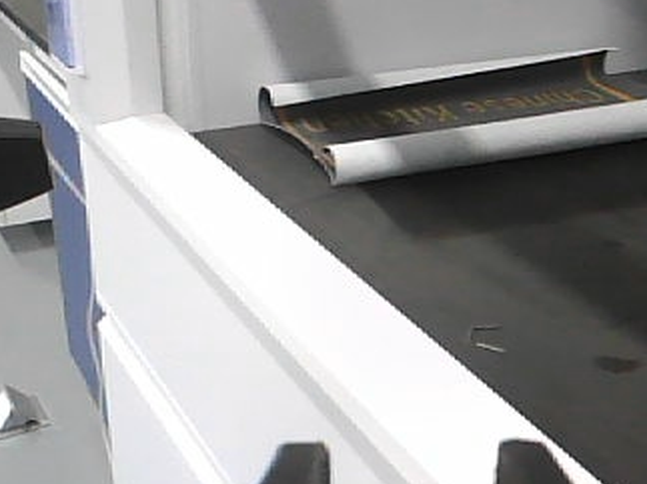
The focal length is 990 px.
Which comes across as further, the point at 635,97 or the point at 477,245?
the point at 635,97

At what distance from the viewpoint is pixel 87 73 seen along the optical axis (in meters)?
0.896

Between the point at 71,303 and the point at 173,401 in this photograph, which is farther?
the point at 71,303

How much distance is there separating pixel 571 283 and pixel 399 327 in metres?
0.161

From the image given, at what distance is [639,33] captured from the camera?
116.4cm

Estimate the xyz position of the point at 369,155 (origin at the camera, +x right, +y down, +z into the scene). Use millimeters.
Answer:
(38, -71, 804)

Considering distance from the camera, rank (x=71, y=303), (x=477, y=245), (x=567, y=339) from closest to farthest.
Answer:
(x=567, y=339) < (x=477, y=245) < (x=71, y=303)

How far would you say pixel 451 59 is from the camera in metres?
1.045

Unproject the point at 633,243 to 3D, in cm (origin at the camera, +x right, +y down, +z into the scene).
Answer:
(22.9, 0.0, 71.7)

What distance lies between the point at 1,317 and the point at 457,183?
177.1 centimetres

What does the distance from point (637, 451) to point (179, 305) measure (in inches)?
16.67

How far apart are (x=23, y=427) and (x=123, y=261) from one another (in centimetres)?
114.3

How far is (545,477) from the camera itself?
0.107 metres

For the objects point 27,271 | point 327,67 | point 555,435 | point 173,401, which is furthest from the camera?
point 27,271

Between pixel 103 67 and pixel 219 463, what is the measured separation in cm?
35.4

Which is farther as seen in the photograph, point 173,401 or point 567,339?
point 173,401

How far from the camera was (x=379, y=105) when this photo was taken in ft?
3.176

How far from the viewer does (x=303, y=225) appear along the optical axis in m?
0.740

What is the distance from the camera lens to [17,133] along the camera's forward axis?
319 millimetres

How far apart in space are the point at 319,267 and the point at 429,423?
176 mm

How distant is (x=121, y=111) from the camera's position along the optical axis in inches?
35.39

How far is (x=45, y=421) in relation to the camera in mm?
1989

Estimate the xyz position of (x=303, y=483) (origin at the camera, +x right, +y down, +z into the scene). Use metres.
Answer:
(-0.002, 0.026, 0.109)
